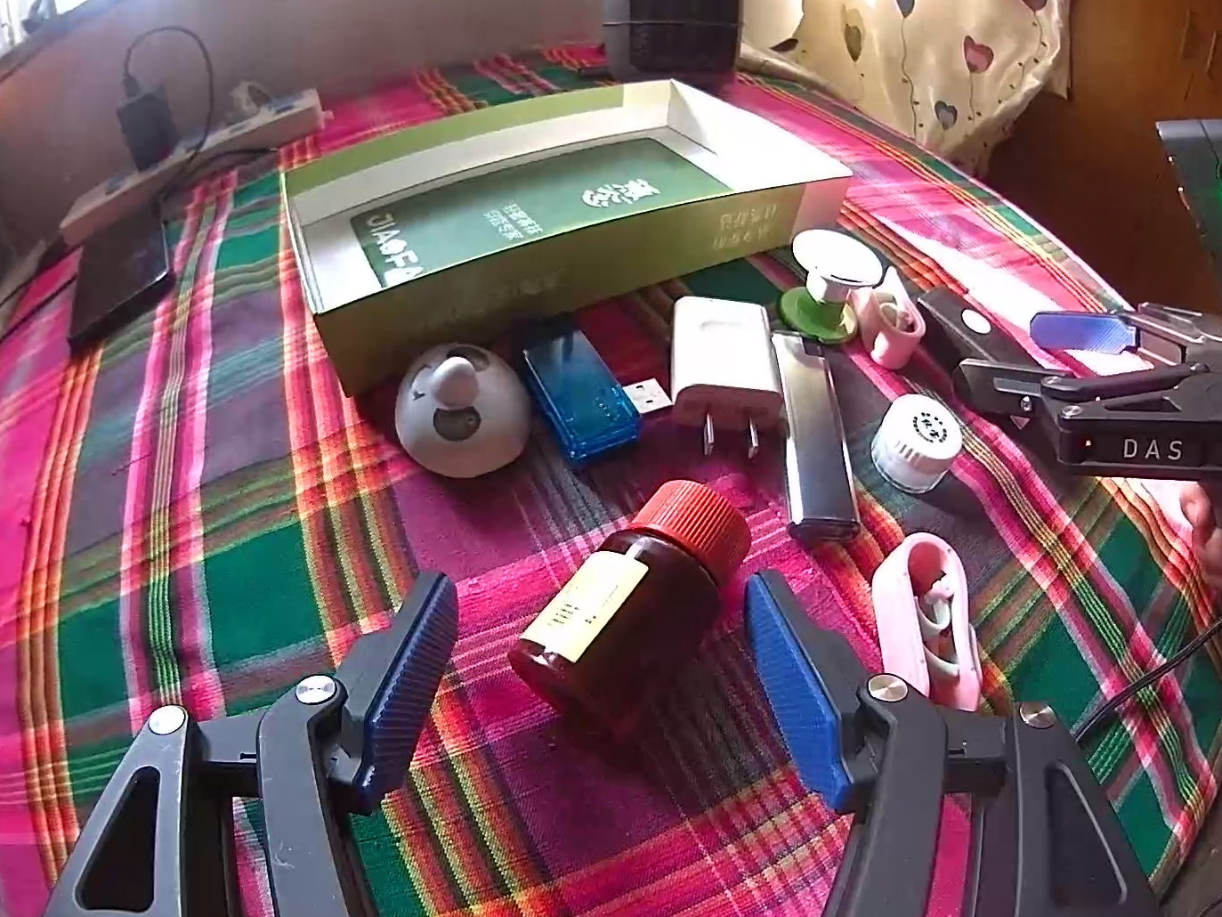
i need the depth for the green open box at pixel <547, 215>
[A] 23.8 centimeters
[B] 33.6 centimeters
[A]
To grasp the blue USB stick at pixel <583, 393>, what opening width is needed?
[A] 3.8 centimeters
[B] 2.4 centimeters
[B]
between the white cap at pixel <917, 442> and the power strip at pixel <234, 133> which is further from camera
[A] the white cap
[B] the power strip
[B]
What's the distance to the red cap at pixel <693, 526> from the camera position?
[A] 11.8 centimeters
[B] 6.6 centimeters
[A]
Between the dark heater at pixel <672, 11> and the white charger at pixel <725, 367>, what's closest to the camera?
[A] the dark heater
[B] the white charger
[B]
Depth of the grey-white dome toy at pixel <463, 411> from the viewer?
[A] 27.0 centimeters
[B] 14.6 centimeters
[B]
